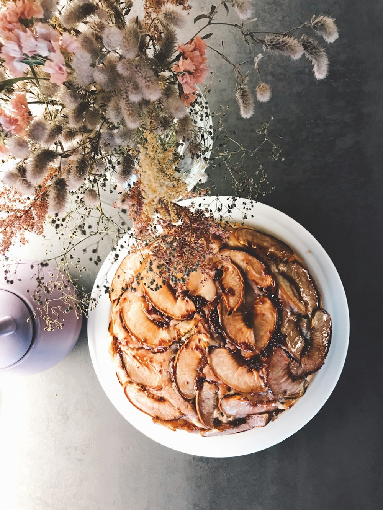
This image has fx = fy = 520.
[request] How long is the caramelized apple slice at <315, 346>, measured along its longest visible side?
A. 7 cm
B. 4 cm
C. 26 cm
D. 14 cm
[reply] A
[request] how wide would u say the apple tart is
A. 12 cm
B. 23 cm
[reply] B
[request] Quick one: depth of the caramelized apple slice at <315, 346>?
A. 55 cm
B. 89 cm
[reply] A
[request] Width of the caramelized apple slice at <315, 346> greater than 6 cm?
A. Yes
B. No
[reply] B
